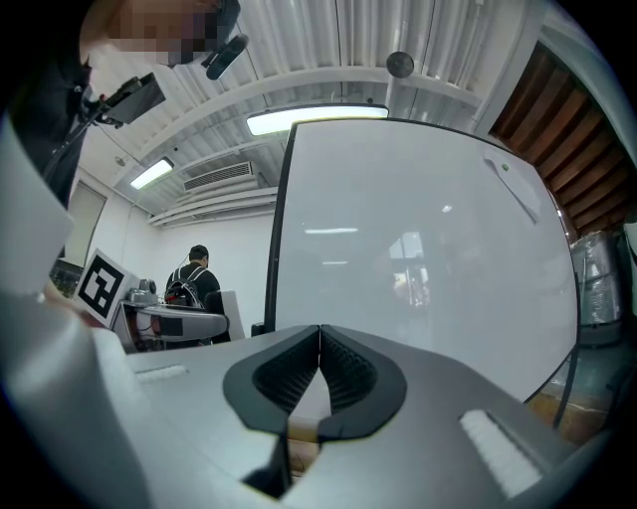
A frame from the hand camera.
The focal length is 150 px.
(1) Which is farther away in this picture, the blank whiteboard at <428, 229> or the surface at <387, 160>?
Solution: the surface at <387, 160>
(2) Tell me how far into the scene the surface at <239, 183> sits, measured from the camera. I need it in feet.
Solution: 6.3 feet
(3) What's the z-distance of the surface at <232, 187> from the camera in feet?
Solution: 6.4 feet
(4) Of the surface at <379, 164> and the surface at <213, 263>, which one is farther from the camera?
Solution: the surface at <213, 263>
